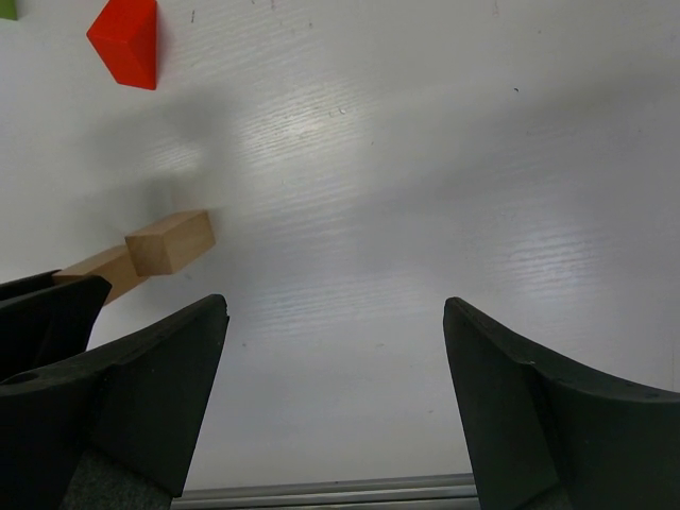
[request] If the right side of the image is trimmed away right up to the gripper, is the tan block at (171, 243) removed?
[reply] no
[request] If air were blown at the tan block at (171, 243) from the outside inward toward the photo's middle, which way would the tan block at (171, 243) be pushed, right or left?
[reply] right
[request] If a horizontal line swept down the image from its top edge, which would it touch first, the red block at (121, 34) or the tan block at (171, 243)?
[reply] the red block
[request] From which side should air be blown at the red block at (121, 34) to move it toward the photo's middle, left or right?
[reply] left
